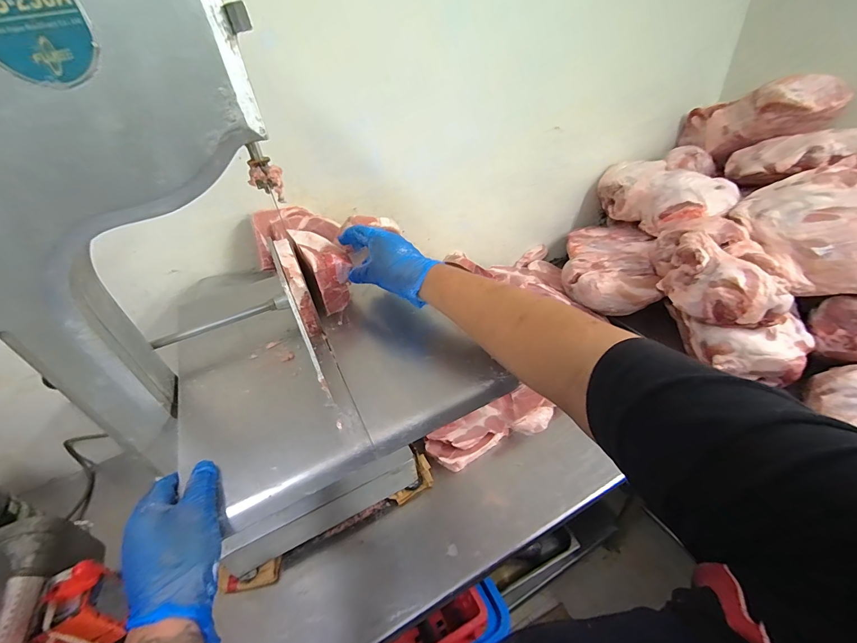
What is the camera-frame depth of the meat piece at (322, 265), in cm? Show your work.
Edge pixels: (300, 230), (339, 312)
Actual span parallel to the image plane ~ 13.9 cm
Apparent span = sqrt((339 - 300)**2 + (312 - 230)**2) = 91 px
Focal length ~ 370 px
Distance = focal length * actual span / apparent span = 370 * 13.9 / 91 = 56.5 cm
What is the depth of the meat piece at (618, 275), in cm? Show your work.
Edge pixels: (561, 278), (659, 278)
Actual span parallel to the image plane ~ 26.9 cm
Apparent span = 659 - 561 = 98 px
Distance = focal length * actual span / apparent span = 370 * 26.9 / 98 = 101.6 cm
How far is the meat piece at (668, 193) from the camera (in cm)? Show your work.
Edge pixels: (600, 176), (728, 212)
Actual span parallel to the image plane ~ 36.3 cm
Apparent span = sqrt((728 - 600)**2 + (212 - 176)**2) = 133 px
Distance = focal length * actual span / apparent span = 370 * 36.3 / 133 = 101.0 cm
